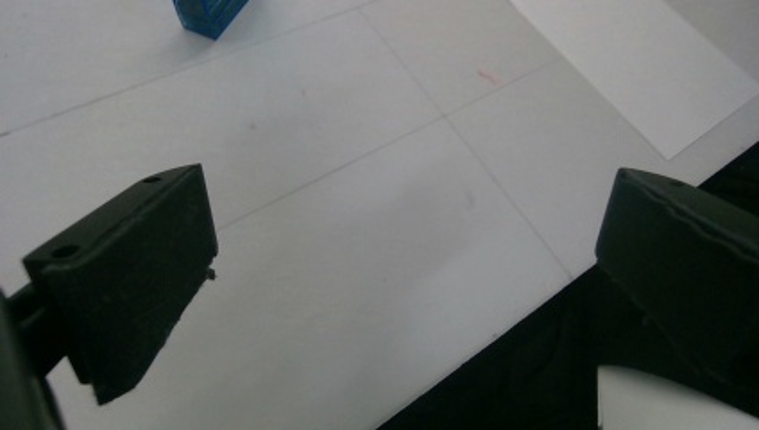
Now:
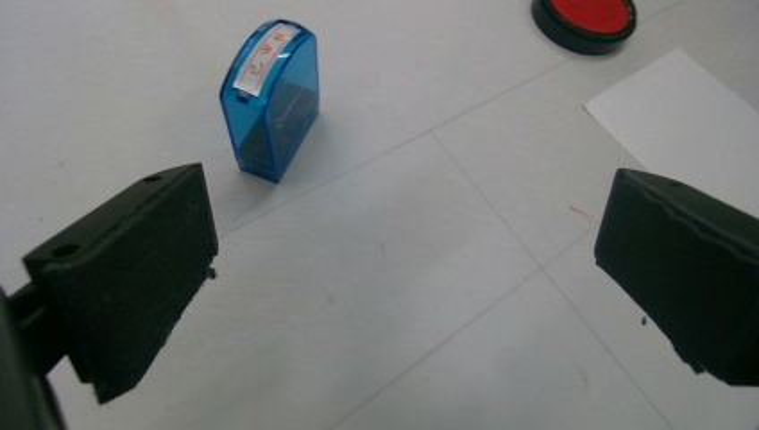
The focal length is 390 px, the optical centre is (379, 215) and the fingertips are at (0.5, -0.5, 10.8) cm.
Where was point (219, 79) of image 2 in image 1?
out of view
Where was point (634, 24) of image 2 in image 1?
out of view
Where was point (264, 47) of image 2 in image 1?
out of view
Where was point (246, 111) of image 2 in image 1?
out of view
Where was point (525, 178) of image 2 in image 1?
[440, 47]
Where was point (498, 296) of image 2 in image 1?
[402, 134]
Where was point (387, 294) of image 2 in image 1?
[303, 126]
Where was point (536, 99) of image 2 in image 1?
out of view
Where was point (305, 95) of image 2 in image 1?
out of view
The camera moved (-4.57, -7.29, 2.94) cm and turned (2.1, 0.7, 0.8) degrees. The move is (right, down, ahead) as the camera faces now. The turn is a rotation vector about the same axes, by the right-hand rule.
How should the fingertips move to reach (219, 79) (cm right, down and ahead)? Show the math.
Same point in image 1: out of view, so can't triangulate
Depth: about 20.9 cm
Right of the camera = (x - centre x) * depth / focal length = (219 - 379) * 20.9 / 390 = -8.6 cm
Down from the camera = (y - centre y) * depth / focal length = (79 - 215) * 20.9 / 390 = -7.3 cm
Offset = (right, down, depth) - fingertips = (-8.6, -7.3, 20.9) - (0.5, -0.5, 10.8) = (-9.1, -6.8, 10.1) cm
If I closed now, would that point be between the fingertips? no
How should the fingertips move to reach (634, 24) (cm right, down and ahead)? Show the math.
Same point in image 1: out of view, so can't triangulate
Depth: about 25.6 cm
Right of the camera: about 17.0 cm
Down from the camera: about -12.7 cm
Offset = (right, down, depth) - fingertips = (17.0, -12.7, 25.6) - (0.5, -0.5, 10.8) = (16.5, -12.2, 14.8) cm
If I closed now, would that point be between the fingertips? no
